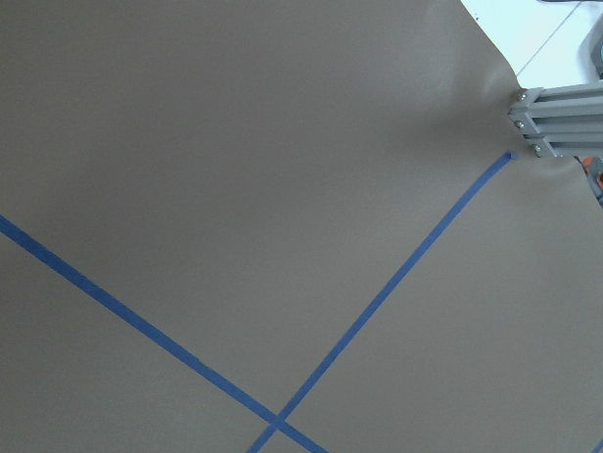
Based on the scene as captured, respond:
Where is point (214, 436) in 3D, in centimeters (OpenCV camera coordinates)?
(-7.9, 19.0, 41.0)

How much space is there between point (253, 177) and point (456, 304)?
251 millimetres

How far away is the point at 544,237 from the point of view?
49.2 centimetres

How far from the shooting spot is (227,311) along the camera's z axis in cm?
39.5

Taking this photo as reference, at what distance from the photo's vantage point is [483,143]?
1.468 ft

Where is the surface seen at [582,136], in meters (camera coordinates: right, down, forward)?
(0.246, -0.078, 0.399)

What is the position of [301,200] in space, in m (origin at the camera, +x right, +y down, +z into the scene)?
(0.000, -0.023, 0.400)

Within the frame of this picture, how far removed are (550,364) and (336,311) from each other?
0.940 feet

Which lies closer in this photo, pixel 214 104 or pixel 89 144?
pixel 89 144

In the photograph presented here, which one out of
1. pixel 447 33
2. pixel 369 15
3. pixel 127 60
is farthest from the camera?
pixel 447 33

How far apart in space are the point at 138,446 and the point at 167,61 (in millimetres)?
321

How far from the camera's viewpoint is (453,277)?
46.4cm

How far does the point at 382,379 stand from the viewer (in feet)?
1.50

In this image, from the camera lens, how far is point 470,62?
42.8cm

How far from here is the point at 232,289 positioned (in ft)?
1.29

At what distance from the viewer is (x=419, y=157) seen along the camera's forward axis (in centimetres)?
42.9

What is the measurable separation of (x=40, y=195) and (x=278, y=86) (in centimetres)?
20.2

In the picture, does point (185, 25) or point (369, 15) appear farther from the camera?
point (369, 15)

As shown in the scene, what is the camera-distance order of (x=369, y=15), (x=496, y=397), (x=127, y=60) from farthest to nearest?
(x=496, y=397) > (x=369, y=15) > (x=127, y=60)

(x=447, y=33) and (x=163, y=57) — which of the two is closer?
(x=163, y=57)

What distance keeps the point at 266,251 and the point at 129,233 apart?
0.11m

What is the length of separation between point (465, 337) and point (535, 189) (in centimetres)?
17.1

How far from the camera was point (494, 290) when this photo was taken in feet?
1.59
